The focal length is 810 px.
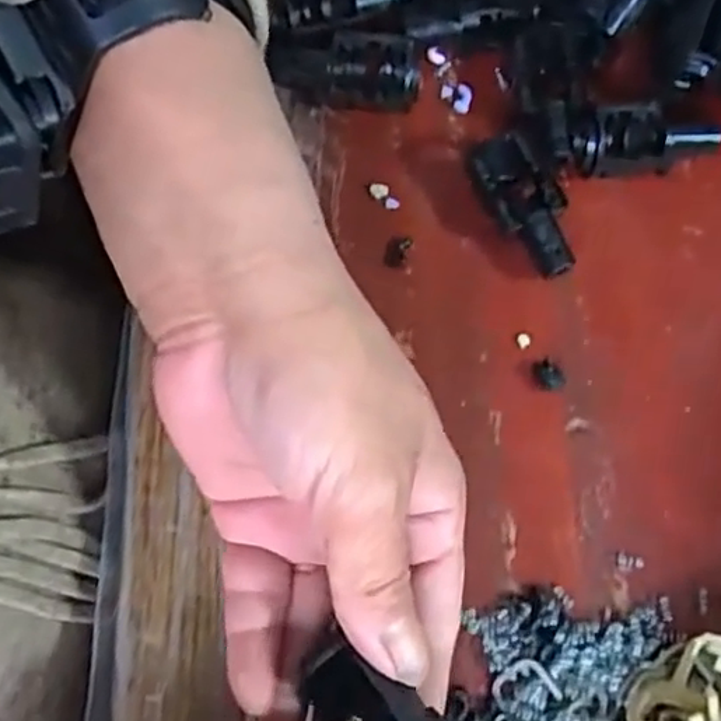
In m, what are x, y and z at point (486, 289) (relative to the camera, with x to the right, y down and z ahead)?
(0.046, -0.026, 0.291)

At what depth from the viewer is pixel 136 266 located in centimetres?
19.9

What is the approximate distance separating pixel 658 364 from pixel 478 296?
69 millimetres

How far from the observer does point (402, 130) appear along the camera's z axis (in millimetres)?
312

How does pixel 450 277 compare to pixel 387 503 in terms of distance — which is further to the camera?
pixel 450 277

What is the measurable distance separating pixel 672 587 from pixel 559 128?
6.48 inches

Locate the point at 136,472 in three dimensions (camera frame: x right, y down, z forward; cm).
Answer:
(-6.9, 3.5, 25.7)

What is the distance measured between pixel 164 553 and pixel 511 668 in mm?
112

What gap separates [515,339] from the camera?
11.16 inches

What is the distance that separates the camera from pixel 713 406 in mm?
274

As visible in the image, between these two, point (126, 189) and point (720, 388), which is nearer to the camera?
point (126, 189)

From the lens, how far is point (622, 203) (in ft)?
0.988

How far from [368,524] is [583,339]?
13.8 cm

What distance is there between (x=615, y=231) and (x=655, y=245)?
17 mm

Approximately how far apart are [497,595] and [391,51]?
0.200 metres

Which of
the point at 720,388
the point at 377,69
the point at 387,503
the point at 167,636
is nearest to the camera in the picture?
the point at 387,503

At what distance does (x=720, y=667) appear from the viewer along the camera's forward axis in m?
0.232

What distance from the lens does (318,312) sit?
7.07 inches

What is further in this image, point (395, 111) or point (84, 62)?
point (395, 111)

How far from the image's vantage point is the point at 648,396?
27.6cm

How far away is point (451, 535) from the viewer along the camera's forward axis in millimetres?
203

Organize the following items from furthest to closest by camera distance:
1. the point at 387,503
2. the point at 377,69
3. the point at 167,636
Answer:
the point at 377,69, the point at 167,636, the point at 387,503

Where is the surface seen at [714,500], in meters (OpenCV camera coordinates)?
(0.120, 0.047, 0.264)
